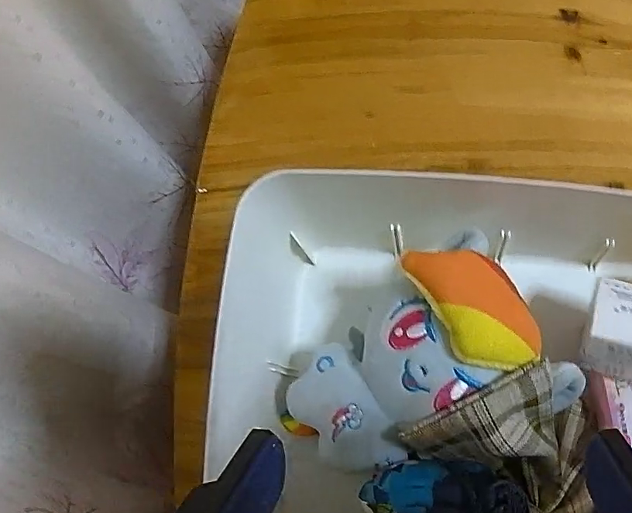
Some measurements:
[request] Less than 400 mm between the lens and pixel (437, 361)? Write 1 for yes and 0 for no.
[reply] 1
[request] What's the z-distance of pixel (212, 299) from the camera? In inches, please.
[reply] 11.1 in
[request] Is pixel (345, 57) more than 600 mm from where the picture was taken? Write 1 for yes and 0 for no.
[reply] 0
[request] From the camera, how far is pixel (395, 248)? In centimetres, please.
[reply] 26.1 cm
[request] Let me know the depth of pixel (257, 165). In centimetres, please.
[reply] 31.0 cm
